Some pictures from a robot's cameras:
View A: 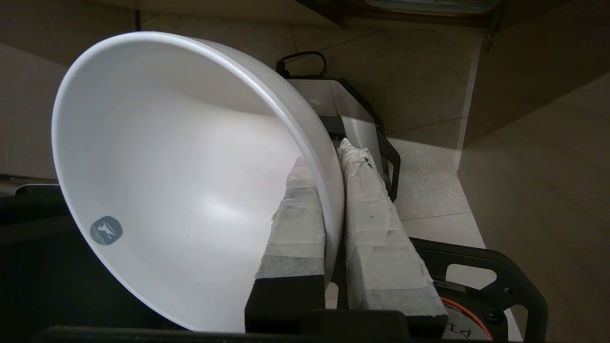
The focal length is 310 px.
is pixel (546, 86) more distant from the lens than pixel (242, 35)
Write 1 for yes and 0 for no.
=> 0
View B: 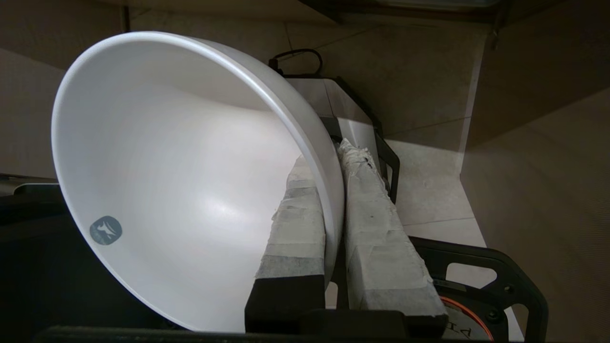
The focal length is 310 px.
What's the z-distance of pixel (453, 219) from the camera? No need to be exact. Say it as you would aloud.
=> one hundred three centimetres
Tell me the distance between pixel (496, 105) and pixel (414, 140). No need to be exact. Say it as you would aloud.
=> thirty-six centimetres
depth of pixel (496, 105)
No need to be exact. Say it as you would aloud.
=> sixty-five centimetres
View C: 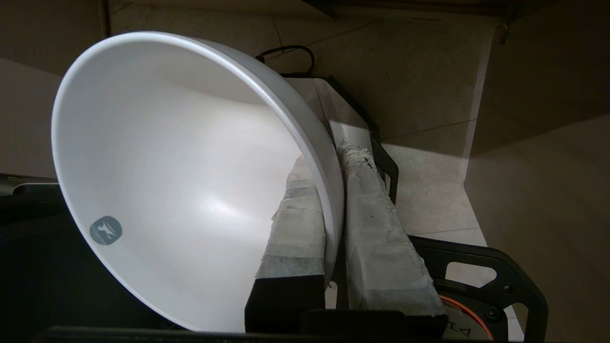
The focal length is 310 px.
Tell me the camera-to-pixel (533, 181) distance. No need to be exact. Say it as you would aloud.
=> forty-one centimetres
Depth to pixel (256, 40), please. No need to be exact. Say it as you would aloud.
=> ninety-seven centimetres
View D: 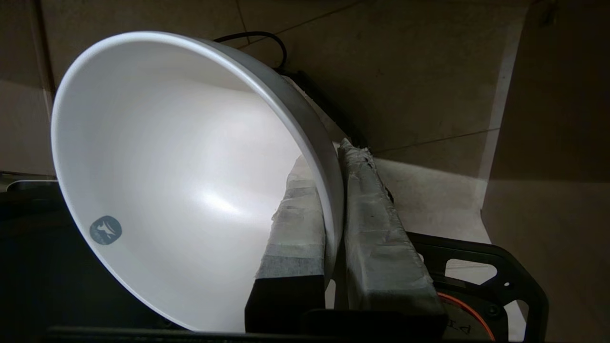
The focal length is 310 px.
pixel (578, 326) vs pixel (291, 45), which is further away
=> pixel (291, 45)
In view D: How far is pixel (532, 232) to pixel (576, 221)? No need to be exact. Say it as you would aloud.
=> ten centimetres
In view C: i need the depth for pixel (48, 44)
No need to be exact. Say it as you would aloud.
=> ninety-six centimetres
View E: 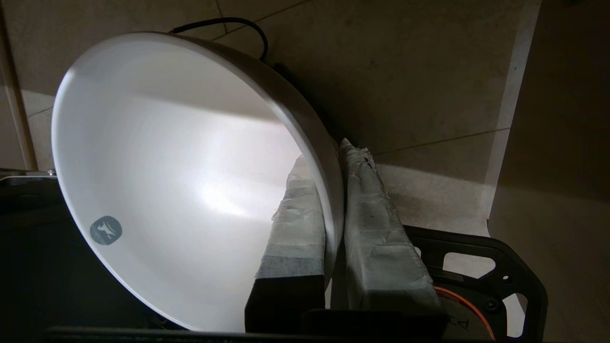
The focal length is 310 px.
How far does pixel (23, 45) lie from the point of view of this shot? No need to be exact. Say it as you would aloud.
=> eighty-five centimetres
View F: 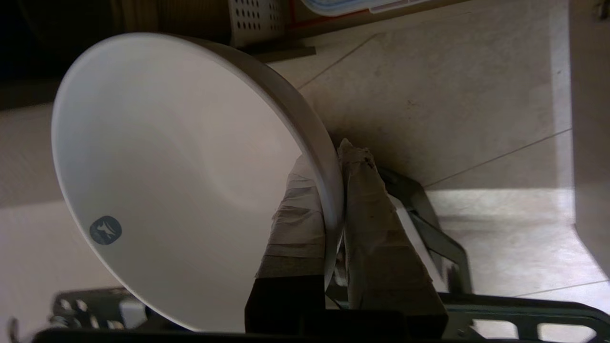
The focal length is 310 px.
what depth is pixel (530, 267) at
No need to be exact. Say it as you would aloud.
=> sixty-six centimetres
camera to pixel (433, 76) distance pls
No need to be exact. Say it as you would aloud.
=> fifty-nine centimetres
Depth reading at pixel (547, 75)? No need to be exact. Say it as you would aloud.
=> fifty-three centimetres
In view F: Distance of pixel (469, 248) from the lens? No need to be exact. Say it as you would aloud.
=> seventy centimetres
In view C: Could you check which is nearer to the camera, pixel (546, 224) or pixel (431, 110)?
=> pixel (546, 224)
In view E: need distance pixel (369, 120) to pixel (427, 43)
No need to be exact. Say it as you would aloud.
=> seventeen centimetres
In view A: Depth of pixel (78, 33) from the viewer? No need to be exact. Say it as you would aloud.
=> one hundred four centimetres
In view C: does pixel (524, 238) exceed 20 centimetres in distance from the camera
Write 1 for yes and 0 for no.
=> 1
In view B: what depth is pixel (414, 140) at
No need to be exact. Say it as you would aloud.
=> one hundred centimetres
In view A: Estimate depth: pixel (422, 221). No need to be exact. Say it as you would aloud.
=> one hundred twelve centimetres
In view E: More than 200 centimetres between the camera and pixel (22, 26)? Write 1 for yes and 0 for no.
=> 0
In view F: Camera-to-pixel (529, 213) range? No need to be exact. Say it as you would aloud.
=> sixty-two centimetres
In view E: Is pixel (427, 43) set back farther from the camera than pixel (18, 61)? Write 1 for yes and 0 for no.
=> 0
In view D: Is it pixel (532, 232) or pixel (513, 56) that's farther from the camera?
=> pixel (513, 56)
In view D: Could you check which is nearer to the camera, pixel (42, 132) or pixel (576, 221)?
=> pixel (576, 221)
